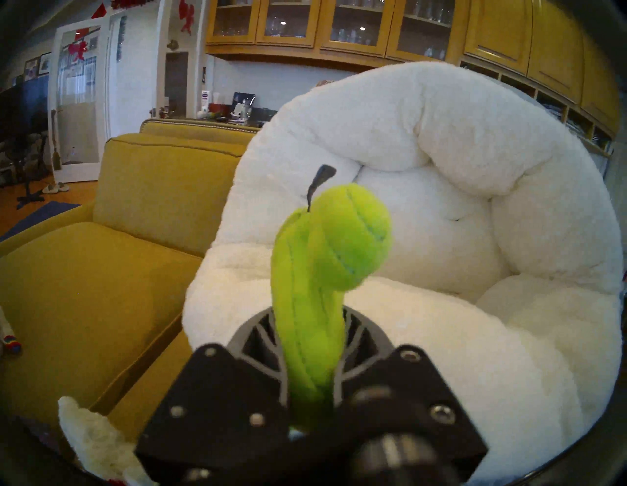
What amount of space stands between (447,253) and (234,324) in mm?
309

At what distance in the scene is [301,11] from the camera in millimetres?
1301

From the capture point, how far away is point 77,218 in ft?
2.173

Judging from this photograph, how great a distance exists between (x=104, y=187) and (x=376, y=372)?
0.919 meters

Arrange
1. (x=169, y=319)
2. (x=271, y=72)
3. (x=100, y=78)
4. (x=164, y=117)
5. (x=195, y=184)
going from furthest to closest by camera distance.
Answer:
(x=100, y=78) → (x=271, y=72) → (x=164, y=117) → (x=195, y=184) → (x=169, y=319)

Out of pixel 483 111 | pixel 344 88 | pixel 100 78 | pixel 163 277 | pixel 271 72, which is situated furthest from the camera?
pixel 100 78

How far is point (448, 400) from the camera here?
0.057m

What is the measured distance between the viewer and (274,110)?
1.874 meters

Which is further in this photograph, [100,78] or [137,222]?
[100,78]

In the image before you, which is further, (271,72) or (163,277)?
(271,72)

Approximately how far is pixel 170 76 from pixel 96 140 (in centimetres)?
195.5

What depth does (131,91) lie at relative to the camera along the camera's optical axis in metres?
2.554

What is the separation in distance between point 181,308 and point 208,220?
8.87 inches

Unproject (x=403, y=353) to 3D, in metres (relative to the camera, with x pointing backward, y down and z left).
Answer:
(-0.079, 0.039, -0.033)

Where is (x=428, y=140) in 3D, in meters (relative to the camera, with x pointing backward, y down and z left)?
(-0.261, -0.116, -0.138)

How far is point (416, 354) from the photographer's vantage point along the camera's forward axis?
78mm

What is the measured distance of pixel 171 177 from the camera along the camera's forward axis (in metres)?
0.587

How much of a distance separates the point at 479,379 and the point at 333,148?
0.306 meters

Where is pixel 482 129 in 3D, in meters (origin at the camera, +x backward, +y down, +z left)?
(-0.207, -0.109, -0.170)

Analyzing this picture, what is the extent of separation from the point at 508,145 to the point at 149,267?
0.591m

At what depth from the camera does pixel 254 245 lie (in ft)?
1.108

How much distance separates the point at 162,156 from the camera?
1.993 feet

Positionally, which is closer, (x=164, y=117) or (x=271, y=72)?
(x=164, y=117)
